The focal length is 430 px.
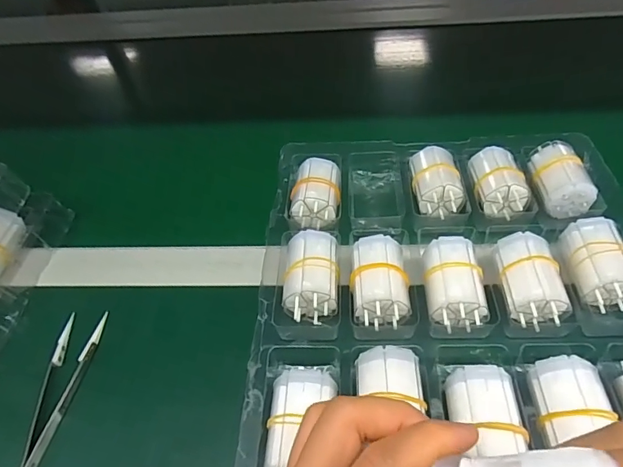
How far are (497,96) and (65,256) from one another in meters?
1.477

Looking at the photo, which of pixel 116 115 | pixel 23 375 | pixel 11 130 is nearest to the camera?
pixel 23 375

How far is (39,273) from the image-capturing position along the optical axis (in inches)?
15.20

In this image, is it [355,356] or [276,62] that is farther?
[276,62]

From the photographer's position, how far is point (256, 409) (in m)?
0.258

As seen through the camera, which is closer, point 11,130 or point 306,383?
point 306,383

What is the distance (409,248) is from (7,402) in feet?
1.039

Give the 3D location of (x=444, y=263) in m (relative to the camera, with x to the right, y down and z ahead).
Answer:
(0.093, 0.021, 0.298)

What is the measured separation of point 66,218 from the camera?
40.9 centimetres

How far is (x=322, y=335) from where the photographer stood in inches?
12.19

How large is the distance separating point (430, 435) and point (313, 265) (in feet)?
0.549

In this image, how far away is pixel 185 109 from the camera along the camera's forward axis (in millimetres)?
1215

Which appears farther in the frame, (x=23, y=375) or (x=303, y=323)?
(x=23, y=375)

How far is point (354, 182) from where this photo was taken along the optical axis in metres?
0.417

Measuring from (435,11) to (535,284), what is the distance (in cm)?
145.9

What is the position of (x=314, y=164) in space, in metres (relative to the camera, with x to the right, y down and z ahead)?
(0.004, -0.062, 0.387)

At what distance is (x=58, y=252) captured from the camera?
389mm

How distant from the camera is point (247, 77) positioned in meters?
1.281

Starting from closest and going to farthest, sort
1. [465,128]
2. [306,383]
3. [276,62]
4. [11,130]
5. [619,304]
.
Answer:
[306,383] < [619,304] < [11,130] < [276,62] < [465,128]

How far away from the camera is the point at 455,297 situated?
11.04 inches

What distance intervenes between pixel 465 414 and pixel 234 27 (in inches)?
47.01

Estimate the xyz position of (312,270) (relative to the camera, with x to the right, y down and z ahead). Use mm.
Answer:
(1, 26, 304)

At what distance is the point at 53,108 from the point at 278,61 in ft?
2.057
